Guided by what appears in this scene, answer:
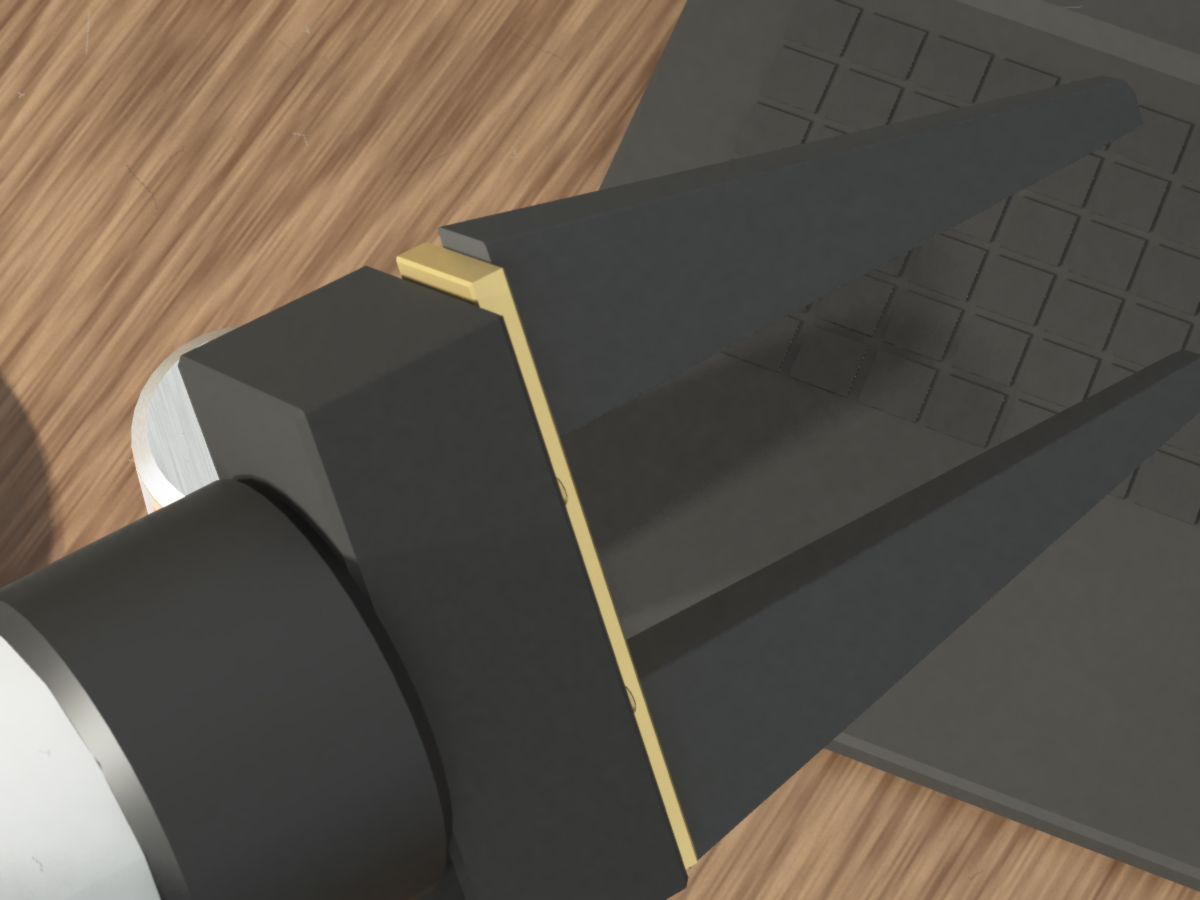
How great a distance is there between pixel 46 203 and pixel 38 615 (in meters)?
0.53

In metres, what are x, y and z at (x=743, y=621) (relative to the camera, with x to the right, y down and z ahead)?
(0.021, 0.025, 0.564)

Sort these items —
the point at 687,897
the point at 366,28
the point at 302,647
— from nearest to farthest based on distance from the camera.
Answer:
the point at 302,647 → the point at 687,897 → the point at 366,28

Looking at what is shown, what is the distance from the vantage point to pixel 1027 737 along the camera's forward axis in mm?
949

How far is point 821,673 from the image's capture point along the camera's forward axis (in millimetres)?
573

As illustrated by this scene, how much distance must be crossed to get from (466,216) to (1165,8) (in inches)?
7.69

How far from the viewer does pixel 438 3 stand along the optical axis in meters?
1.05

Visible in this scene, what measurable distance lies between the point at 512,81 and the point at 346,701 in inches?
21.83

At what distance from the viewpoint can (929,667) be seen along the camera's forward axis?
3.141 ft

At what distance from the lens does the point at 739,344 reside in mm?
994

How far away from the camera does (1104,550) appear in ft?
3.19

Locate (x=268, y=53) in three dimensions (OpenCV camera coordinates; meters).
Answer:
(-0.091, -0.109, 1.046)

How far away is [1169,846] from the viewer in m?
0.94

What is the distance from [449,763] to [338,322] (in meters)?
0.06

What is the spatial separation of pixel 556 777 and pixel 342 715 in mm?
43

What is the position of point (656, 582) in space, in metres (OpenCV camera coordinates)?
(0.014, 0.034, 0.967)

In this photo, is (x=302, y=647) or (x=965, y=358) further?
(x=965, y=358)

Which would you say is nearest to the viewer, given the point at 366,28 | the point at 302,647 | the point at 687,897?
the point at 302,647

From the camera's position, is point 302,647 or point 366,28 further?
point 366,28

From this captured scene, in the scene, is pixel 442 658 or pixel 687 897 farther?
pixel 687 897

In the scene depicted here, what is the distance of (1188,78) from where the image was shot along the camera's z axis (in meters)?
1.03

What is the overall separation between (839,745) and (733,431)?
8.9 centimetres

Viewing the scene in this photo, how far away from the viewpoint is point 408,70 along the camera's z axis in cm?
104.4
